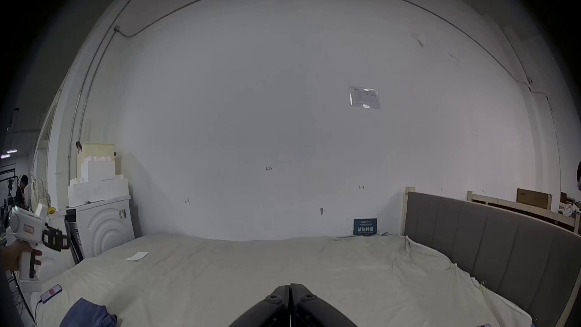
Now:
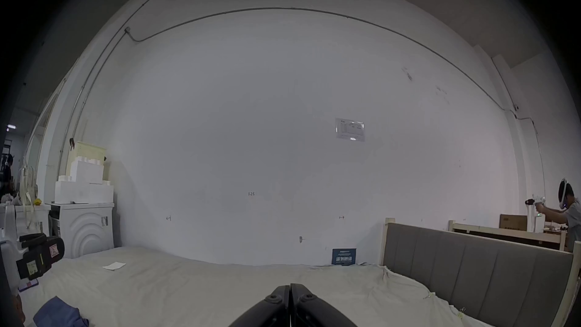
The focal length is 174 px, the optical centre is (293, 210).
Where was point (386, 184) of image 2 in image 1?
[405, 153]
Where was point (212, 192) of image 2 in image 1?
[229, 170]
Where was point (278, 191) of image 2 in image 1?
[296, 163]
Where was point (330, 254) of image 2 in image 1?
[352, 224]
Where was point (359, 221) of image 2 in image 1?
[379, 190]
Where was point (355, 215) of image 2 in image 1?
[375, 184]
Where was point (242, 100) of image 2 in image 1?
[250, 76]
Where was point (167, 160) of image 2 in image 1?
[179, 145]
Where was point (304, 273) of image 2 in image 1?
[327, 245]
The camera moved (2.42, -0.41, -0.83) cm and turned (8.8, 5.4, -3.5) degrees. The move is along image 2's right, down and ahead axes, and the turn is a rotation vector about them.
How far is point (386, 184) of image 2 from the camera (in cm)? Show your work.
Match in image 1: (405, 153)
Lens distortion: too large to triangulate
Depth ≈ 115.0 cm
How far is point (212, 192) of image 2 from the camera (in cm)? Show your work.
Match in image 1: (229, 170)
Lens distortion: small
Corrected for the turn = (229, 170) rotated by (-8.8, -5.4, 3.5) degrees = (213, 192)
Disparity in x = 213 − 212 = 1 px, too small to triangulate
Depth ≈ 108.9 cm
